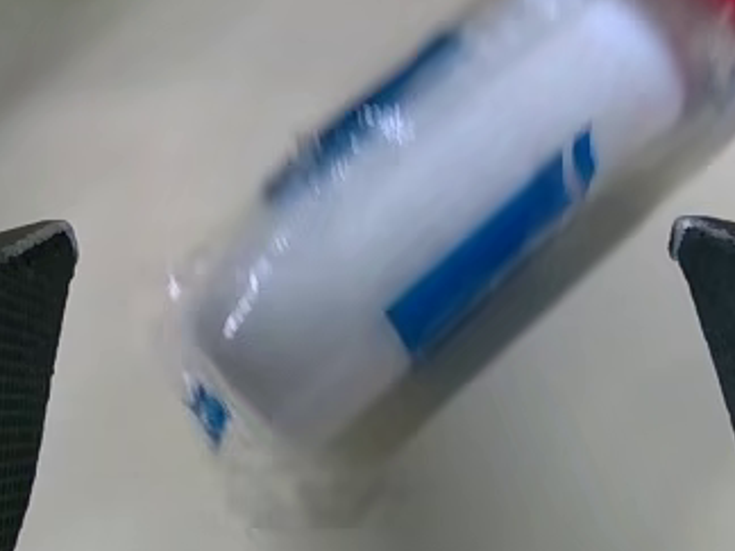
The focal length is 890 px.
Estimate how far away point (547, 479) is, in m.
0.120
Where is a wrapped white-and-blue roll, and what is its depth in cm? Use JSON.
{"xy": [454, 227], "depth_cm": 12.6}
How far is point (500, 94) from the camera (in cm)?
12.9
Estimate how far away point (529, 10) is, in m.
0.135
